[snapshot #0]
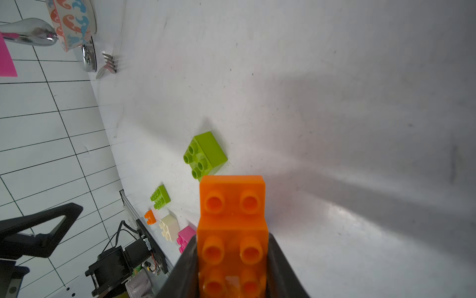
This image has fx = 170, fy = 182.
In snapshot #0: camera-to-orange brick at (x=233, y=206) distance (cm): 8
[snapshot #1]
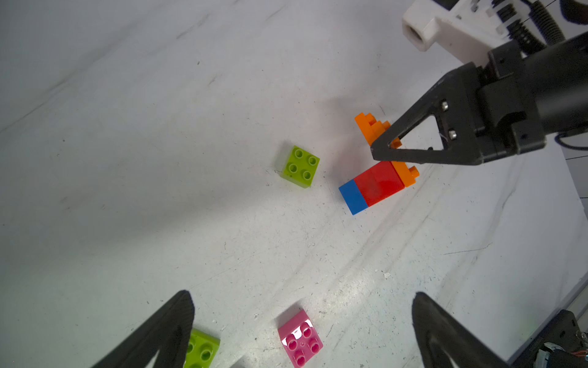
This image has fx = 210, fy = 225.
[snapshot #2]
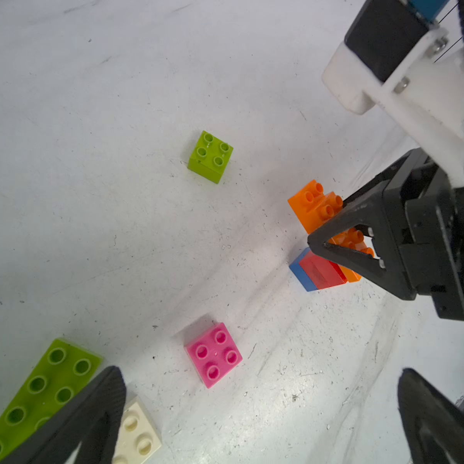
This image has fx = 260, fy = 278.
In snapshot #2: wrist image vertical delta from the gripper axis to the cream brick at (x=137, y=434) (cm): down by 9
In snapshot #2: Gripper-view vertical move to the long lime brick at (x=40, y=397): down
